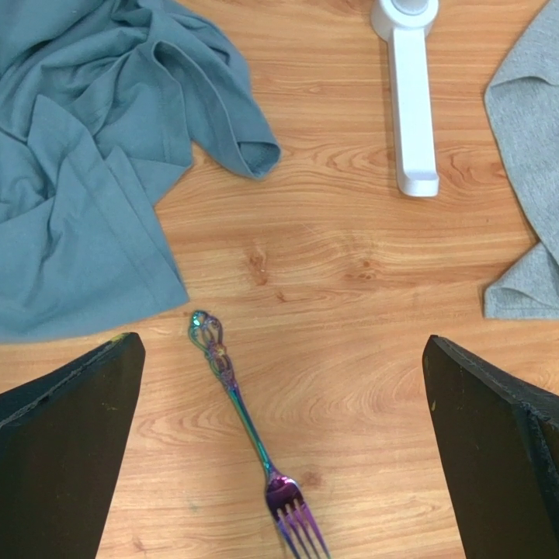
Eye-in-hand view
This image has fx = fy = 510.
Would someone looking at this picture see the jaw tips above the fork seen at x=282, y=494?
Yes
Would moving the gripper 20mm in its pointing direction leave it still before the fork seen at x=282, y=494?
Yes
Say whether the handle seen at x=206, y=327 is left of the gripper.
Yes
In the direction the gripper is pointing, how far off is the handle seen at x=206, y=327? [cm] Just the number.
14.5
